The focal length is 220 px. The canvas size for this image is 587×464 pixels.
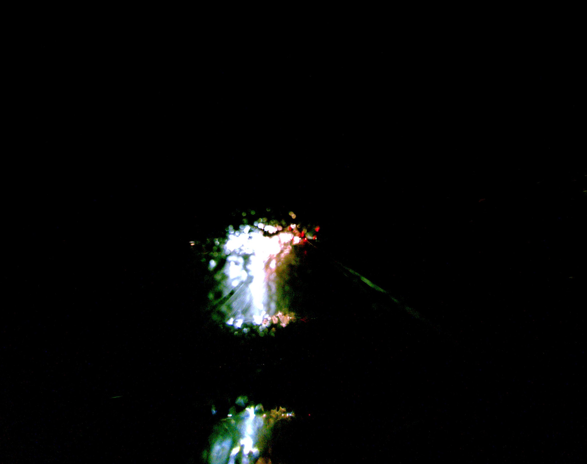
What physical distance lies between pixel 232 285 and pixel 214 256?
852cm

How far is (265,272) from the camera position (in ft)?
27.8

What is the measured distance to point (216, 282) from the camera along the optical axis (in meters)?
6.81

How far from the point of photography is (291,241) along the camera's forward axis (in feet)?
74.2

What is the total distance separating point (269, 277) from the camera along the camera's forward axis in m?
7.44

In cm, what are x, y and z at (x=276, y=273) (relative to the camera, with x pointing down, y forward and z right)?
(157, 821, -78)

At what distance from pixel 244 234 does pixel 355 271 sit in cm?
983

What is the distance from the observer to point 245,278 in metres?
7.04

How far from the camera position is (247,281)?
686 centimetres

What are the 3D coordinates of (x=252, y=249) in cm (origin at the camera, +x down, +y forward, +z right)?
(130, 1583, -328)

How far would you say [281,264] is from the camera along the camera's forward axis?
10.2 m

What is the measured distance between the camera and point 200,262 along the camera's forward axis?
36.8 ft

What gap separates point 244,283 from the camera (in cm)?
656

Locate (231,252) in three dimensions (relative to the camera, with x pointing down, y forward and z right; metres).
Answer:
(1.54, 15.56, -4.66)
